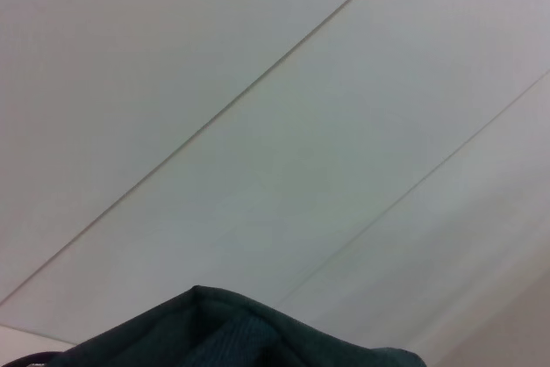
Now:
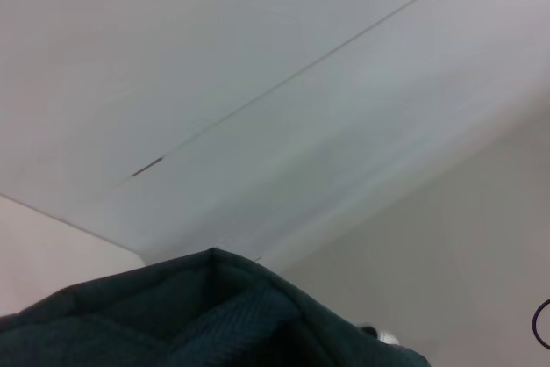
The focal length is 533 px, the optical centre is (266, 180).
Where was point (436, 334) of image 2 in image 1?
out of view
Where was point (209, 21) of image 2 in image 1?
[289, 212]
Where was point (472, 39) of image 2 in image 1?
[530, 158]
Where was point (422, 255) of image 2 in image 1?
[549, 357]
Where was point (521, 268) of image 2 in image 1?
out of view
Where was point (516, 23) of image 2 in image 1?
out of view
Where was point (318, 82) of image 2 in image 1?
[391, 227]
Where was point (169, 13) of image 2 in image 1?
[259, 216]
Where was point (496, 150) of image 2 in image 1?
out of view
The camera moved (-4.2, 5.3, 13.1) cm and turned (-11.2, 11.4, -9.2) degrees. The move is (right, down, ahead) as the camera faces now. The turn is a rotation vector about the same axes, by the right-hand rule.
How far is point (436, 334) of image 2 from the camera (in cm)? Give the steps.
In image 1: out of view, so can't triangulate
Depth ≈ 137.0 cm
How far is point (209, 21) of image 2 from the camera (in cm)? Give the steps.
In image 1: (289, 212)
Lens distortion: small
Without the rotation = (289, 212) rotated by (11.2, -11.4, 9.2) degrees = (185, 102)
Disparity in y = 102 - 21 = 81 px
Pixels from centre = 102 - 180 = -78 px
Depth = (focal length × move down - pixels from centre × move ahead) / disparity = (533 × 5.3 - (-78) × 13.1) / 81 = (2824.9 - (-1021.8)) / 81 = 3846.7 / 81 = 47.5 cm
